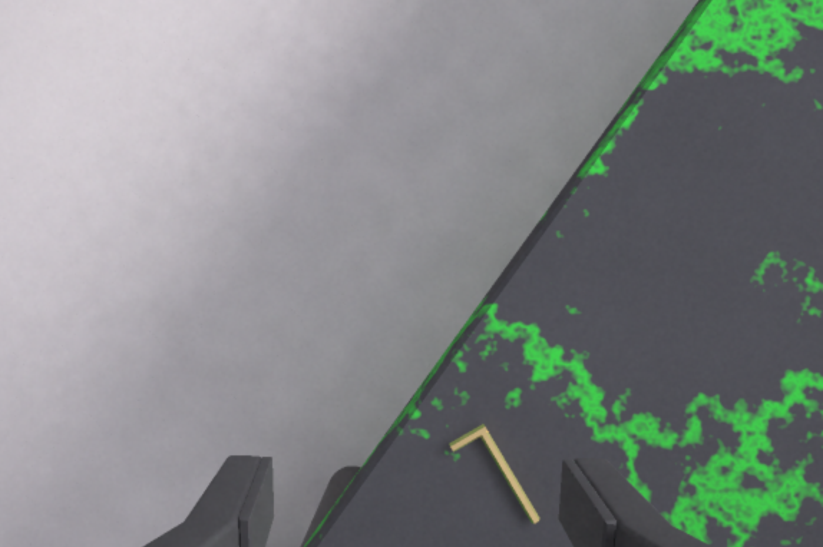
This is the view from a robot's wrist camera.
lateral delta fingertips to the hex key near [501, 464]
Report lengths in cm. -> Right 4.5 cm
Can you tell which is nearer the fingertips, the surface at [733, 7] or the surface at [686, 281]? -> The surface at [686, 281]
Estimate the left/right move needed to align the gripper with the surface at [743, 437]. Report lengths in cm. -> Right 14.5 cm
How much further along its pointing direction must the tool tip go to reach the level of the hex key near [501, 464] in cm? -> Roughly 10.0 cm
